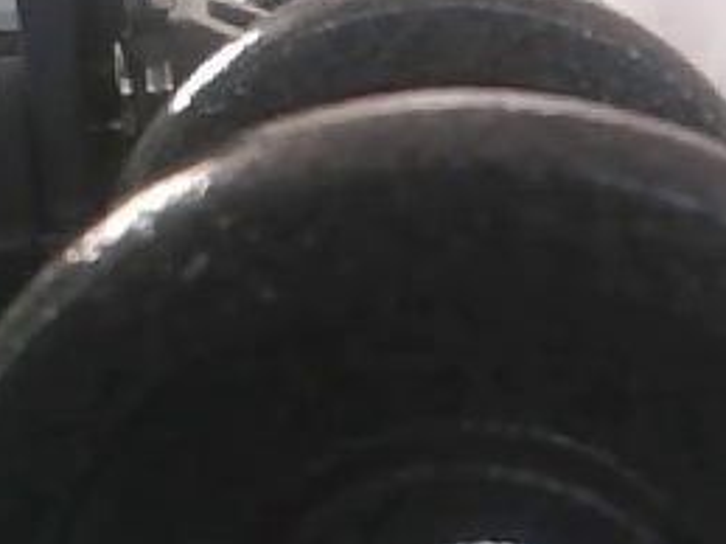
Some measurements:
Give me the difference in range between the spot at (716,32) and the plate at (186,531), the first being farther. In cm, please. Around 25 cm
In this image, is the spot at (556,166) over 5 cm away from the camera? Yep
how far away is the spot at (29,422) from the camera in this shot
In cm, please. Around 9 cm
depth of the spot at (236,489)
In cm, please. Around 9 cm
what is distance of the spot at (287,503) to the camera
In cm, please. Around 9 cm
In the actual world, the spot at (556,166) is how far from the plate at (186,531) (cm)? Around 3 cm
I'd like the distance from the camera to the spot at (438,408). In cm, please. Around 9 cm
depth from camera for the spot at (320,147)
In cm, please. Around 9 cm
